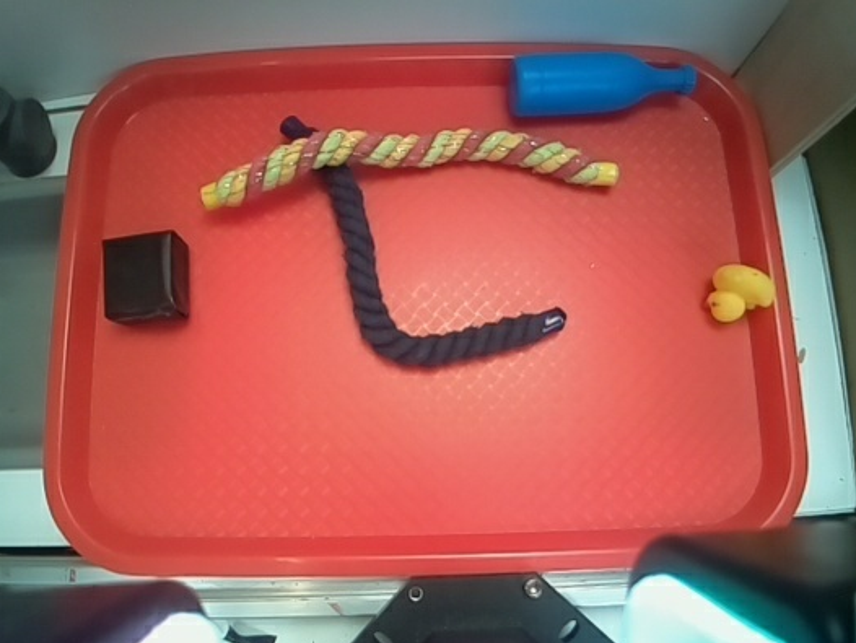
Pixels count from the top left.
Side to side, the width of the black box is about 1.7 in.
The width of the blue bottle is 1.3 in.
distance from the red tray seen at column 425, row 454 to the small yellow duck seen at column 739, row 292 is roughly 7.8 in
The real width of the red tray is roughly 16.0 in.
